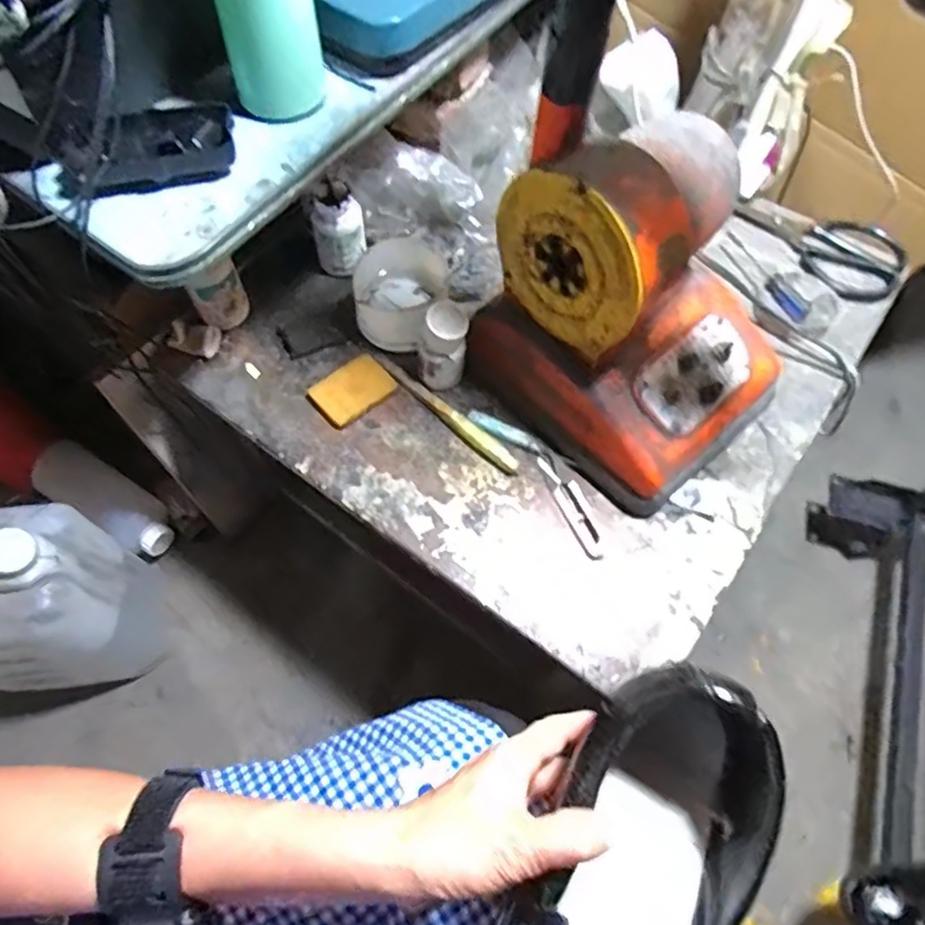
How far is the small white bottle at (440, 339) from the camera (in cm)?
56.9
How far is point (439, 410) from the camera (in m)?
0.572
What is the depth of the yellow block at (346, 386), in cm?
59.0
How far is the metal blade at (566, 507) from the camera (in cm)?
54.6
